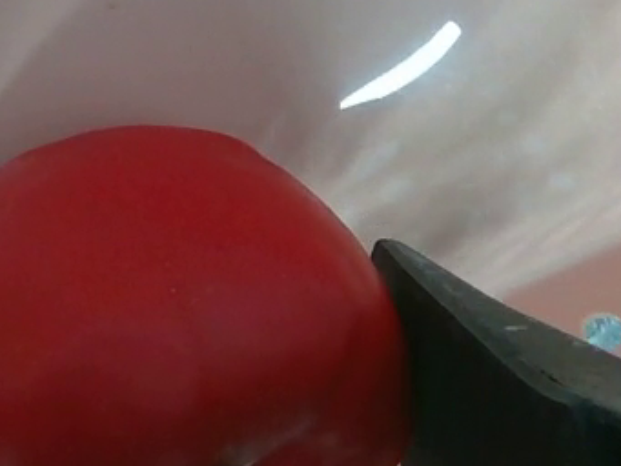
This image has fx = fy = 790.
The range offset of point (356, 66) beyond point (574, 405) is 6.6 cm.
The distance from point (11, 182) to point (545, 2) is 10.2 cm.
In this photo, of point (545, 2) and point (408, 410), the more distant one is point (545, 2).
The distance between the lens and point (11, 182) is 12.3 cm.
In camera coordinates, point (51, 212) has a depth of 11.1 cm.
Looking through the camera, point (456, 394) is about 11.1 cm away.
